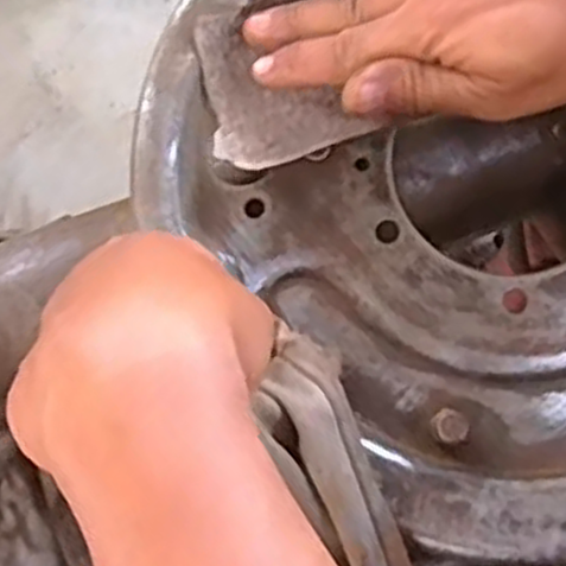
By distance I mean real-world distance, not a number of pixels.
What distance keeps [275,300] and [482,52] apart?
0.418ft

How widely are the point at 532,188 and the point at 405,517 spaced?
16.5 cm

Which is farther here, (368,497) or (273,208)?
(273,208)

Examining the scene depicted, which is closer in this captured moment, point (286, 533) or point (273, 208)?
point (286, 533)

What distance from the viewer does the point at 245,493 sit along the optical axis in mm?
232

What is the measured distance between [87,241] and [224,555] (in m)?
0.209

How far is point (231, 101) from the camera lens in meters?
0.395

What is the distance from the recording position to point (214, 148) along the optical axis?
39.3 centimetres

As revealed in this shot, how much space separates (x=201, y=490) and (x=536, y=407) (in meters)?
0.190

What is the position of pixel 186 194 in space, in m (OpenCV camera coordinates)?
(-0.040, -0.037, 0.387)

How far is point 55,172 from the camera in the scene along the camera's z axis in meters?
0.758

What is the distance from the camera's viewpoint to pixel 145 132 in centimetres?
38.1

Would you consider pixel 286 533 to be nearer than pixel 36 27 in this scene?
Yes

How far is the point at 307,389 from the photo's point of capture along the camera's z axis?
34.4cm

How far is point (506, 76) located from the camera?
0.345 metres

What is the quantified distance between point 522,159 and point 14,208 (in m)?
0.459

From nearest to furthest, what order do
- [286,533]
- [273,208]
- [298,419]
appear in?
[286,533] < [298,419] < [273,208]

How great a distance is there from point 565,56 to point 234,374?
0.183m

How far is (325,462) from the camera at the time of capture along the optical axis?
0.339 meters

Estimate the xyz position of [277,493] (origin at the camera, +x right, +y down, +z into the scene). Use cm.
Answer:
(-0.2, 5.1, 23.9)

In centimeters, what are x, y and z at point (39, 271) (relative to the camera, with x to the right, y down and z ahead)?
(-10.3, -0.5, 39.7)

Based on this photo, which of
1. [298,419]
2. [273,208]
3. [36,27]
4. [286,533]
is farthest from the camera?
[36,27]

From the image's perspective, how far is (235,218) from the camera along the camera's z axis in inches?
15.32
